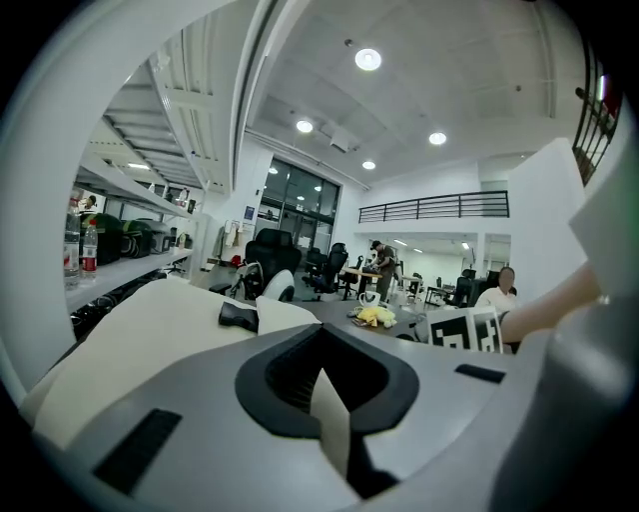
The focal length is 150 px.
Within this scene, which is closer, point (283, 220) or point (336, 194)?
point (283, 220)

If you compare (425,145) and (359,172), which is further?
(359,172)

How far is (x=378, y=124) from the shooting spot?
4125mm

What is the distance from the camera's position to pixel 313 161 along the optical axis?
5876 mm

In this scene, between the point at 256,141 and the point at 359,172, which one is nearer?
the point at 256,141

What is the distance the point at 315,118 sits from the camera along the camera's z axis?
4365mm

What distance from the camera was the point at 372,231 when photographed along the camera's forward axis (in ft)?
21.061

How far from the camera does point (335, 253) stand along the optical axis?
7.553 ft

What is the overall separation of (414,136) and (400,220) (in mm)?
3199

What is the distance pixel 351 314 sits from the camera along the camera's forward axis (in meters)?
0.596

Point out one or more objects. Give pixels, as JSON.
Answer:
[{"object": "backpack", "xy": [105, 236]}]

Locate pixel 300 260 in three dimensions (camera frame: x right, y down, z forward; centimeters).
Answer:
(-18.1, 9.0, 136.3)

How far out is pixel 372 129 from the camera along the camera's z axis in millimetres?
4395

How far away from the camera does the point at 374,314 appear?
56.1cm

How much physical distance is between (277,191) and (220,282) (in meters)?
3.978

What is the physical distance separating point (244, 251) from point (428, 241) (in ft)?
23.086

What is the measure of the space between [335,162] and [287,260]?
654.1 centimetres

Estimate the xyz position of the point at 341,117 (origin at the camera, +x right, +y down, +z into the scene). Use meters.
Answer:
(0.772, -4.644, 4.192)
